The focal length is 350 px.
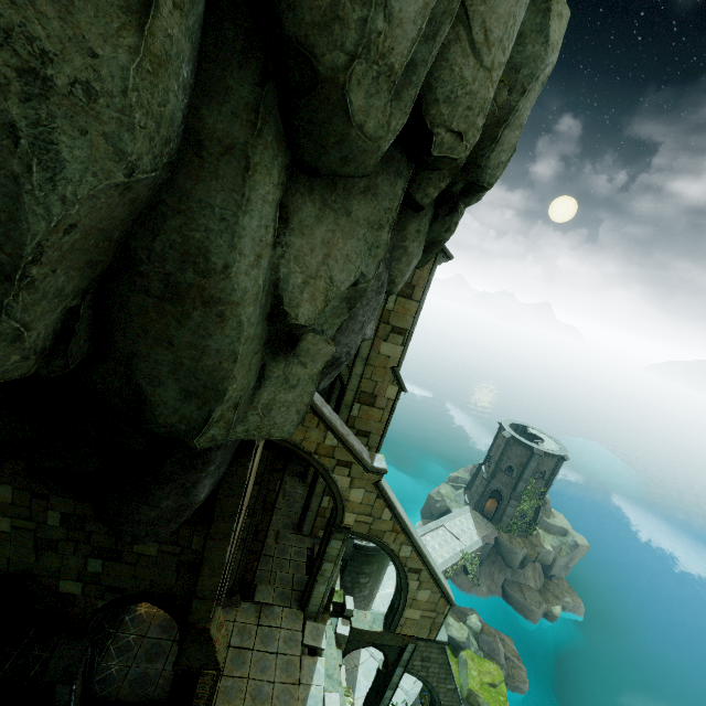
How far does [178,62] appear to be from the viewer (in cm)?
295

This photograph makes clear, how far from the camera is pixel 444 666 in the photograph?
1633 centimetres

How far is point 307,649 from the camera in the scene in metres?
13.6

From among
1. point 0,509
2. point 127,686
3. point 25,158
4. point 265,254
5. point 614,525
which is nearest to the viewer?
point 25,158

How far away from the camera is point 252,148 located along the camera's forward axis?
3.87m

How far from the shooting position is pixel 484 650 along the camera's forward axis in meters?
28.1

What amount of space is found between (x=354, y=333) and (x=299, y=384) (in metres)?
2.25

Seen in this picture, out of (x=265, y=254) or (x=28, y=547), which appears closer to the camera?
(x=265, y=254)

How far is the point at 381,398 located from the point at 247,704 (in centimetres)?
1165

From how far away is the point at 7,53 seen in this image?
2229 mm

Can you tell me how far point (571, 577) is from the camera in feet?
178

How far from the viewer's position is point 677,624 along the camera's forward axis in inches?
1944

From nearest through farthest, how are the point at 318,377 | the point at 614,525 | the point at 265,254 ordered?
the point at 265,254 < the point at 318,377 < the point at 614,525

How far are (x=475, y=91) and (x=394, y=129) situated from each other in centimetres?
153

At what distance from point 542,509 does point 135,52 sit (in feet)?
149

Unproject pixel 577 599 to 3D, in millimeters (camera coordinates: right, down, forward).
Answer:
(23649, 25973, 37188)

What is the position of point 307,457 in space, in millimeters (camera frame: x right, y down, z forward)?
(-1632, 3717, 12586)

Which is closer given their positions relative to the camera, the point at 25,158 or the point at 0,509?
the point at 25,158

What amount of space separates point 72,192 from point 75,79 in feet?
2.44

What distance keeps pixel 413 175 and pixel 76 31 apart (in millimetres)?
5104

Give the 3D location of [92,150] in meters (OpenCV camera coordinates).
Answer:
(-1.96, -1.52, 2.65)

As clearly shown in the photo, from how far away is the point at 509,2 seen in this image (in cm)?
439

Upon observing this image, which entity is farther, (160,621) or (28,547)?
(160,621)
